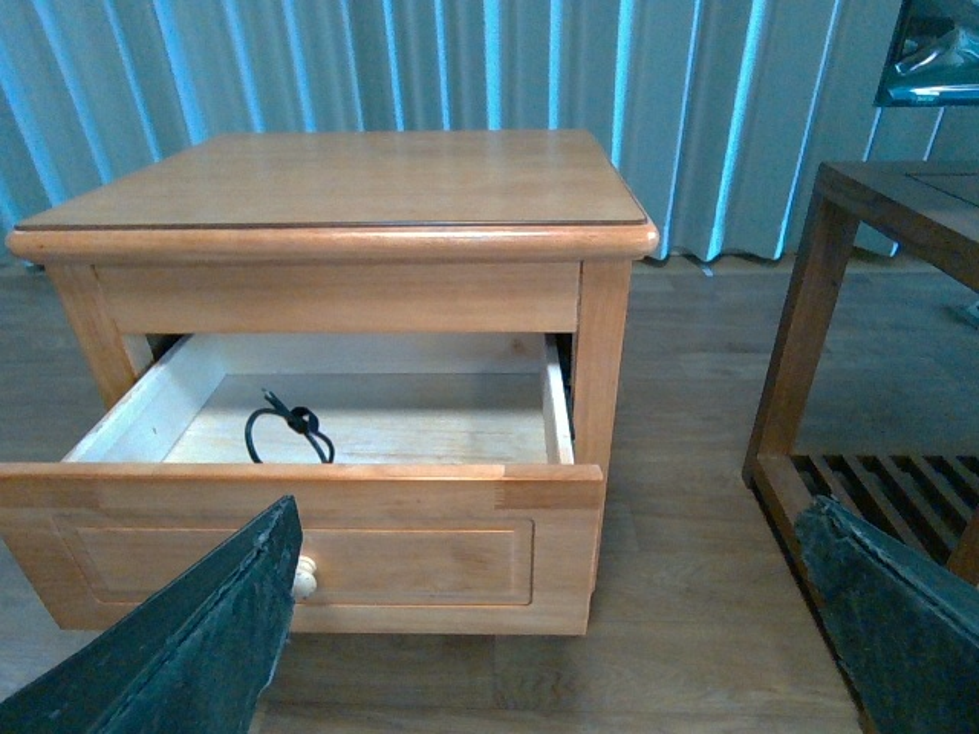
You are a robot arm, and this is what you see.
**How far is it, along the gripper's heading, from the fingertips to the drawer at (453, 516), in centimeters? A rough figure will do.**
19 cm

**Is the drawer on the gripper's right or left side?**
left

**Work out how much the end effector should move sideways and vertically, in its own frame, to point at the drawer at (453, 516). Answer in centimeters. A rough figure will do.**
3 cm to the left, 18 cm down

